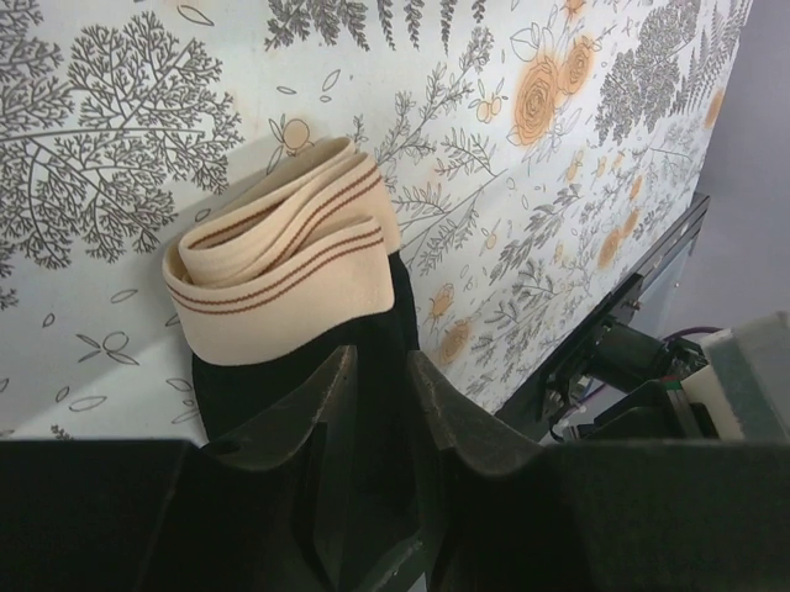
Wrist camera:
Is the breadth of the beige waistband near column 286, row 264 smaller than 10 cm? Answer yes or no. Yes.
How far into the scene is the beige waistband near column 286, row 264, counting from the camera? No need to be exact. 14 cm.
